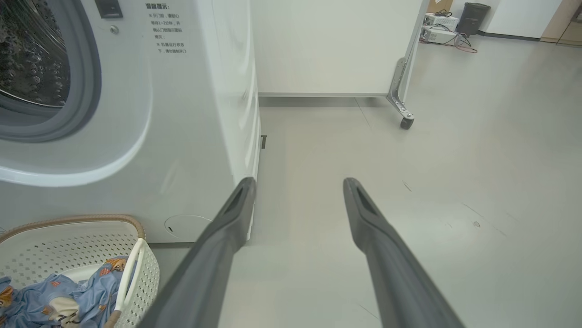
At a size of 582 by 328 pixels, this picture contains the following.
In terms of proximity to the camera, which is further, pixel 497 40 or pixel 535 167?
pixel 497 40

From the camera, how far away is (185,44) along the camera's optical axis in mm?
216

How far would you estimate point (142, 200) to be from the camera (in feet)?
1.201

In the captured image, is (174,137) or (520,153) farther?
(520,153)

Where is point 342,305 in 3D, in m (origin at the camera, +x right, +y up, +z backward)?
(0.097, -0.268, -0.413)

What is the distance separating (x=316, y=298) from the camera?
42.3 centimetres

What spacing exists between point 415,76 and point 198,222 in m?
1.414

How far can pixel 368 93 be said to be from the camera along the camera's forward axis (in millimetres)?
944

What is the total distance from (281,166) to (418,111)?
70.8 centimetres

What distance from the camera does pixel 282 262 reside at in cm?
47.2

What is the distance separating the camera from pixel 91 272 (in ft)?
1.431

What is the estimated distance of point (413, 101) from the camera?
1.054 m

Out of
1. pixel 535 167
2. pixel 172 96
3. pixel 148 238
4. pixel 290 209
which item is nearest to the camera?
pixel 172 96

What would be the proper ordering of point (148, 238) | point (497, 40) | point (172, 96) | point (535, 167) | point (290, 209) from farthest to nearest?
point (497, 40), point (535, 167), point (290, 209), point (148, 238), point (172, 96)

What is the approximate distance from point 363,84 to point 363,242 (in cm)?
94.5

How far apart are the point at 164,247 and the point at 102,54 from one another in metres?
0.403

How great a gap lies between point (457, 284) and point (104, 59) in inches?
27.01

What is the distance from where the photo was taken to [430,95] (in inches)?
43.79

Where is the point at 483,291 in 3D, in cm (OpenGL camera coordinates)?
(39.1, -26.0, -43.2)

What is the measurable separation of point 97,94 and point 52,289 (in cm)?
37.5

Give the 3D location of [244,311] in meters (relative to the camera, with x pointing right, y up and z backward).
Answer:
(-0.083, -0.271, -0.403)

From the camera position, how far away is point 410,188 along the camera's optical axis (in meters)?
0.639

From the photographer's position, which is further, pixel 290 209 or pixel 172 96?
pixel 290 209
